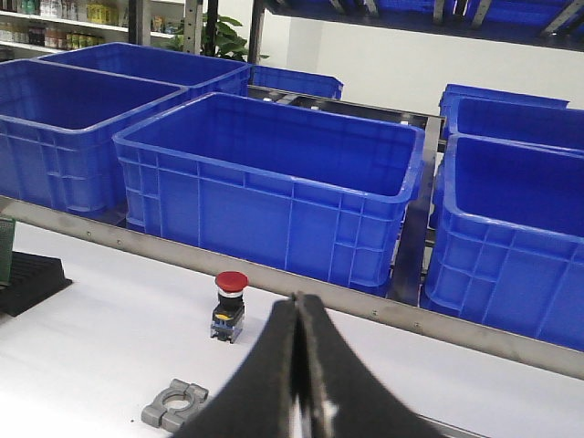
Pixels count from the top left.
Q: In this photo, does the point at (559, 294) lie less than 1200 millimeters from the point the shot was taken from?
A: Yes.
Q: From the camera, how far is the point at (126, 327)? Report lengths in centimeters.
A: 54.1 centimeters.
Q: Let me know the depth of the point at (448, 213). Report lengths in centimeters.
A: 54.2 centimeters.
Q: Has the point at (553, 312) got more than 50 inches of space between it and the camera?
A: No.
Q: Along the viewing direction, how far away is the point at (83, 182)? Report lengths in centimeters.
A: 70.5 centimeters.
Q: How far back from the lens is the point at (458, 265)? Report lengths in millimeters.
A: 559 millimeters.
